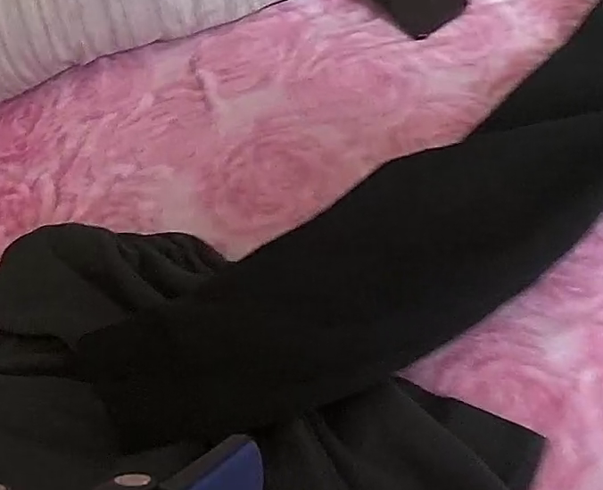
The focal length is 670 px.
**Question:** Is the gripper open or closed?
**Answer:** Can't tell; its jaws aren't clearly visible

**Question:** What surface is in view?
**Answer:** A fluffy pink, rose-patterned blanket

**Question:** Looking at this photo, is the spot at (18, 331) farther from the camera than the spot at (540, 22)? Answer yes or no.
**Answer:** No

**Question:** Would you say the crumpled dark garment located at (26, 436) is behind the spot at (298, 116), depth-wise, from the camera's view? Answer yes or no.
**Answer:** No

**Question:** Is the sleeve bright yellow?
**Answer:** No, it's black

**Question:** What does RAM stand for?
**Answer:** Random access memory

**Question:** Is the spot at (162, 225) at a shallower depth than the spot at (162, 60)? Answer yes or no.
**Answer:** Yes

